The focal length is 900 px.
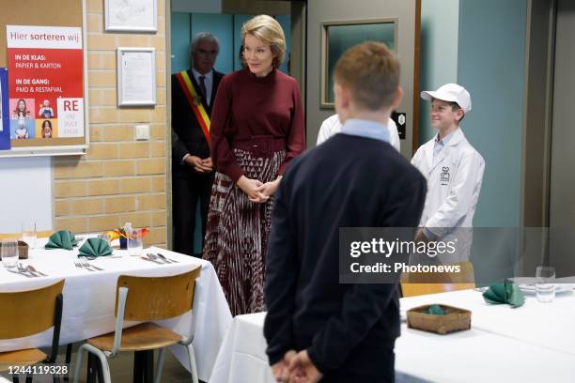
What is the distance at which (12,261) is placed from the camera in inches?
154

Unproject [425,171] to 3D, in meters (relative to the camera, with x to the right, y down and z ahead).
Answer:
(0.68, -0.10, 4.48)

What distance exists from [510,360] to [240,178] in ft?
8.03

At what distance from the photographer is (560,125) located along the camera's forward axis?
6.03 meters

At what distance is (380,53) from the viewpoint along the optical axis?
200cm

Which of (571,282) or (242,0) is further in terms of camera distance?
(242,0)

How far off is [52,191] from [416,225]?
12.5 ft

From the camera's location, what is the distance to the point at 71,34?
5.41 meters

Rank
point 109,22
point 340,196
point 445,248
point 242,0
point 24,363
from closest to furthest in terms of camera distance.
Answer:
point 340,196 < point 24,363 < point 445,248 < point 109,22 < point 242,0

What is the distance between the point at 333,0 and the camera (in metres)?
6.13

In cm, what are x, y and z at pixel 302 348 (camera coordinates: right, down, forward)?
(3, 36, 208)

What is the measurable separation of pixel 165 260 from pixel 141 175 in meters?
1.76

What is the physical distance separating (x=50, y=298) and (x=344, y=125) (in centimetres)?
190

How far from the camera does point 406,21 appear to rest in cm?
579

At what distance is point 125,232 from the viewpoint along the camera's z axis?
4.38 metres

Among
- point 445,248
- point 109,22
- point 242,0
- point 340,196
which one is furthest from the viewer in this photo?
point 242,0

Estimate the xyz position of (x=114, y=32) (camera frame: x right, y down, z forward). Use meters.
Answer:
(-1.07, -0.98, 5.56)

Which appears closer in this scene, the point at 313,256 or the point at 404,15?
the point at 313,256

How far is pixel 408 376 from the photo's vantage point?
2.38m

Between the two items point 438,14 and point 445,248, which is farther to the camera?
point 438,14

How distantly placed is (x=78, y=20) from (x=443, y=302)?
10.5ft

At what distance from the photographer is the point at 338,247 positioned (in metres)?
2.01

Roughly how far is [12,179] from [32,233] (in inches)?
45.0
